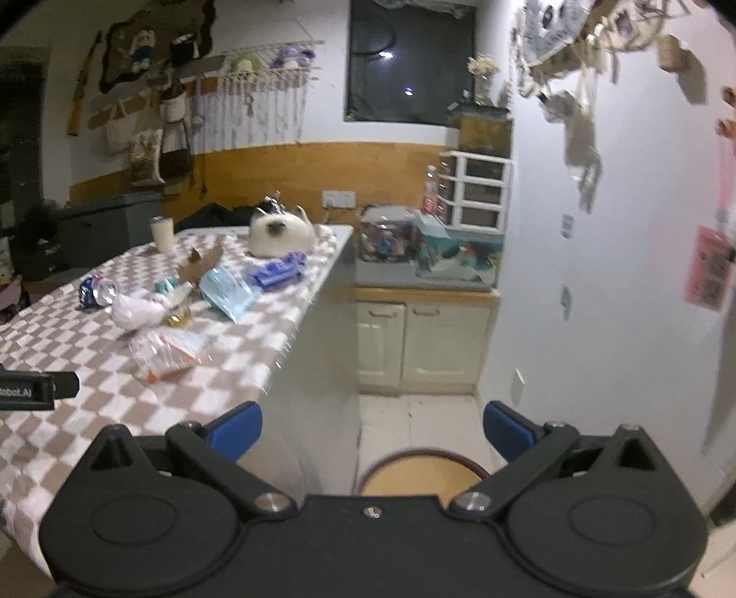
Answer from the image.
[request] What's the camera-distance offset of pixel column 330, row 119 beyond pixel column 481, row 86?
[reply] 1.7 feet
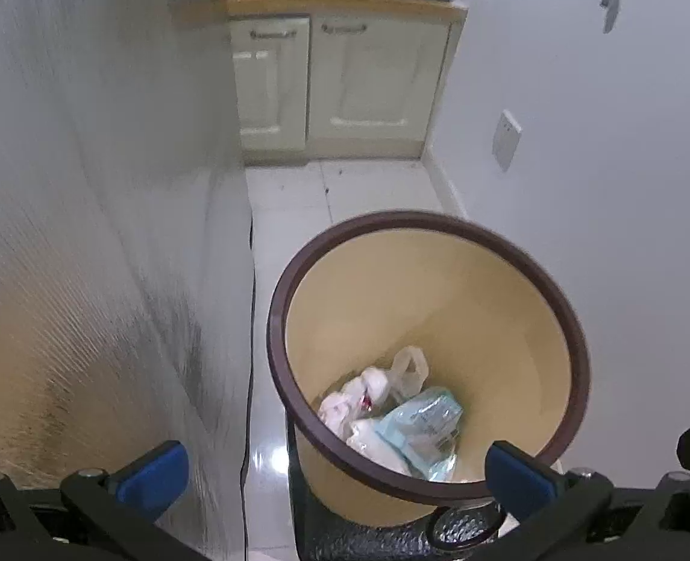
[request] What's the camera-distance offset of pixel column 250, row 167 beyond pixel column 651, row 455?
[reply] 2.5 feet
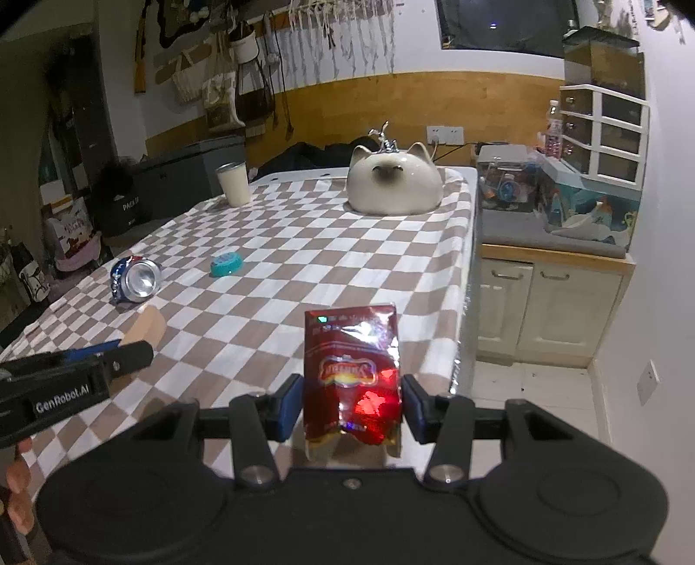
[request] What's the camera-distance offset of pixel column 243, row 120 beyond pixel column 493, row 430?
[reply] 4.7 feet
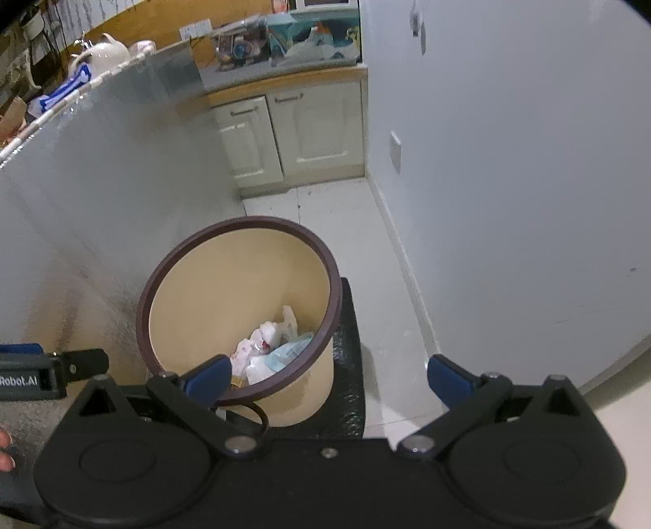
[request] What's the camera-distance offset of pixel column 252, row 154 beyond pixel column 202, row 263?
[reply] 2.3 feet
